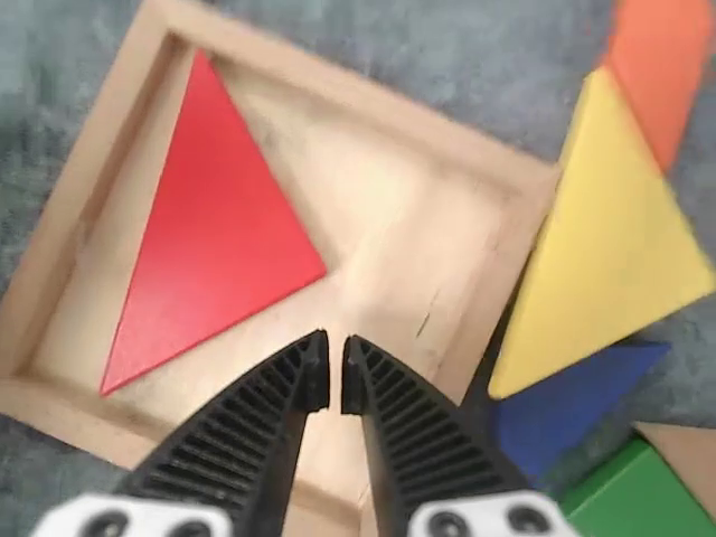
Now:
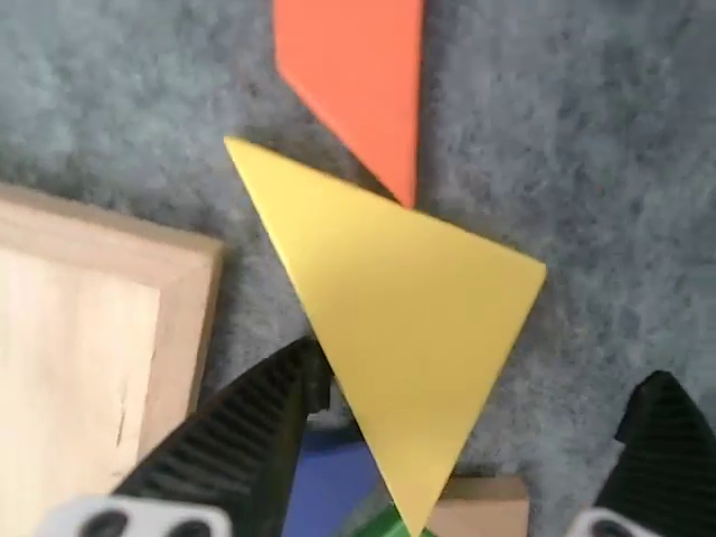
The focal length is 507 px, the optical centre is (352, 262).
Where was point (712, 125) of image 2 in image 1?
out of view
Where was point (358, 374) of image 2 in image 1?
[650, 283]
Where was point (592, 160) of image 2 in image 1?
out of view
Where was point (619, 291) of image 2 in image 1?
out of view
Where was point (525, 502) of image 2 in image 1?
out of view
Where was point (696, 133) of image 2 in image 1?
out of view
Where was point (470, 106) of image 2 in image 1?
out of view
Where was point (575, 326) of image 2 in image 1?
out of view
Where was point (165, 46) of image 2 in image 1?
[537, 38]
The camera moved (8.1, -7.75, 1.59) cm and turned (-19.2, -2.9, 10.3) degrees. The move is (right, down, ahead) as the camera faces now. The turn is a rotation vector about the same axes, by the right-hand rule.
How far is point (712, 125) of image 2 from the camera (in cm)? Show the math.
Match in image 1: out of view, so can't triangulate
Estimated depth ≈ 10.4 cm
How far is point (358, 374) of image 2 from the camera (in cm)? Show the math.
Match in image 1: (650, 283)
Lens distortion: small
Without the rotation = (650, 283) rotated by (19.2, 2.9, -10.3) degrees = (689, 44)
Parallax in x = 689 - 358 = 331 px
Pixels from centre = 689 - 352 = 337 px
Depth = (focal length × move right - pixels from centre × move ahead) / parallax = (507 × 8.1 - 337 × 1.59) / 331 = (4106.7 - 535.83) / 331 = 3570.87 / 331 = 10.8 cm
